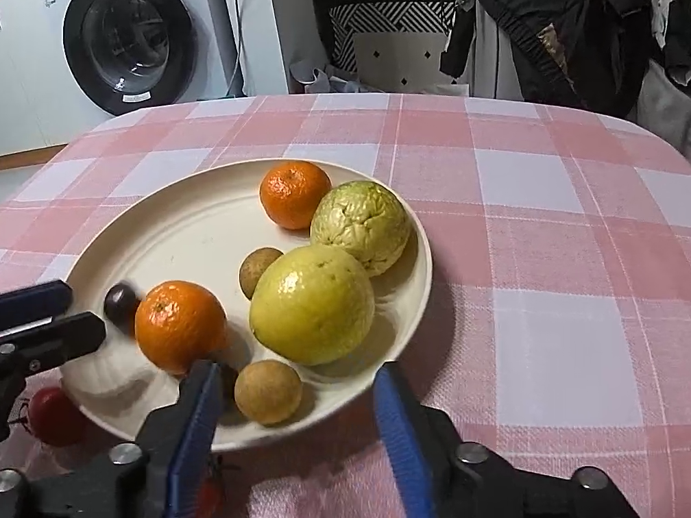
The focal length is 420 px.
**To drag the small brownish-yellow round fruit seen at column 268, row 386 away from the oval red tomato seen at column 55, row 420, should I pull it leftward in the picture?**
no

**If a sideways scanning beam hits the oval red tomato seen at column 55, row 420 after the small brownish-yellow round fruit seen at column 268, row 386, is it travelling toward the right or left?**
left

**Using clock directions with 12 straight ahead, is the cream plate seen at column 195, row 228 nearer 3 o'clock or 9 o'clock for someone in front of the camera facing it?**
3 o'clock

